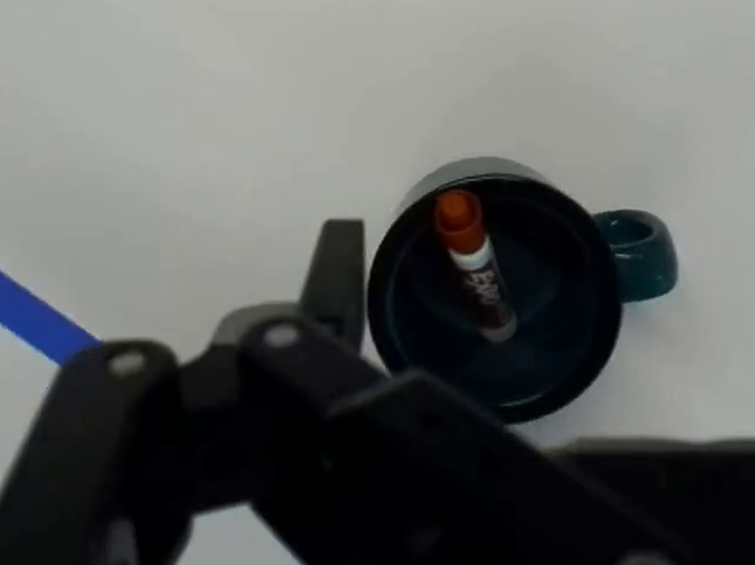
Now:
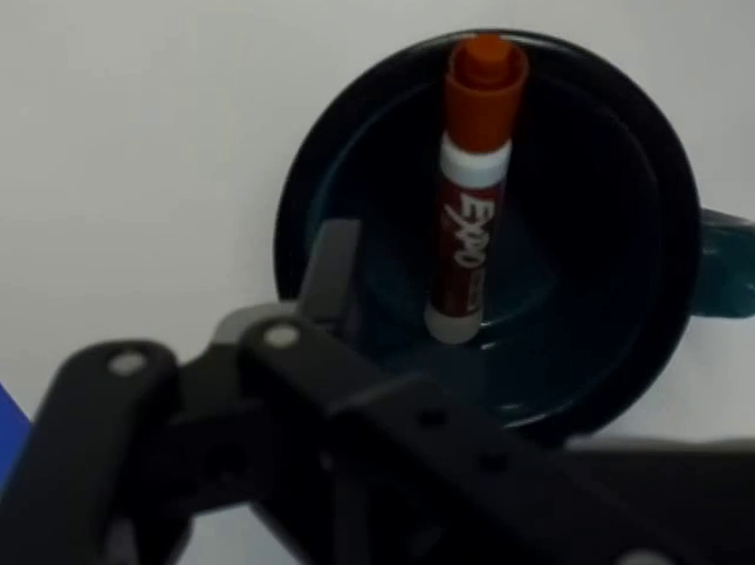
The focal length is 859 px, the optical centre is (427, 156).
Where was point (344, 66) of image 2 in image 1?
[381, 179]
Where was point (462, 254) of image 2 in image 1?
[485, 298]
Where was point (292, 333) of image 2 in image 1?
on the gripper
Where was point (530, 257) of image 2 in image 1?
[538, 271]
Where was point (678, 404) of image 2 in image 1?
[668, 334]
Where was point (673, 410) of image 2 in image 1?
[666, 338]
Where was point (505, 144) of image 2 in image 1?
[483, 245]
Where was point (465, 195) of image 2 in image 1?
[471, 274]
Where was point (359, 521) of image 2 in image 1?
on the gripper
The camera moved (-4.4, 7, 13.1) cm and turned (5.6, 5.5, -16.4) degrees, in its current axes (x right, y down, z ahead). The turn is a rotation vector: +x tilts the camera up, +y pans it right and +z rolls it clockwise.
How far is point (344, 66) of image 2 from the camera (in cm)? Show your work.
Match in image 1: (381, 179)
Lens distortion: small
With the camera's turn undone = (381, 179) rotated by (-5.6, -5.5, 16.4) degrees = (281, 237)
Shift in y = 237 - 66 = 171 px
Pixels from centre = 237 - 156 = 81 px
Depth = (focal length * move down - pixels from centre * move ahead) / shift = (859 * 7 - 81 * 13.1) / 171 = (6013 - 1061.1) / 171 = 4951.9 / 171 = 29.0 cm
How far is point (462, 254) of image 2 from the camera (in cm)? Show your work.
Match in image 1: (485, 298)
Lens distortion: small
With the camera's turn undone = (485, 298) rotated by (-5.6, -5.5, 16.4) degrees = (348, 384)
Shift in y = 384 - 254 = 130 px
Pixels from centre = 384 - 156 = 228 px
Depth = (focal length * move down - pixels from centre * move ahead) / shift = (859 * 7 - 228 * 13.1) / 130 = (6013 - 2986.8) / 130 = 3026.2 / 130 = 23.3 cm
